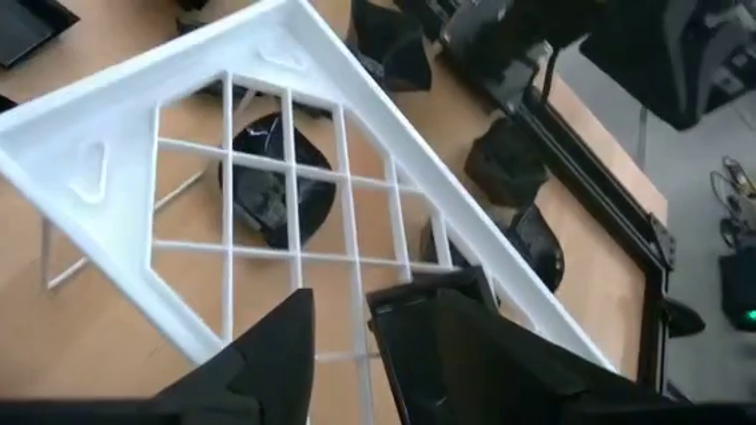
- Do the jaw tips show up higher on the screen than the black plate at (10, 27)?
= No.
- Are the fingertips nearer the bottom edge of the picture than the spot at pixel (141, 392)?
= No.
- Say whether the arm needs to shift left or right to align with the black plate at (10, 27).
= left
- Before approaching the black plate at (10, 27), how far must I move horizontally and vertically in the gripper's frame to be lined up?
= 205 millimeters to the left and 85 millimeters up.
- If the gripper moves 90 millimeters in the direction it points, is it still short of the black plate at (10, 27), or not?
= Yes.
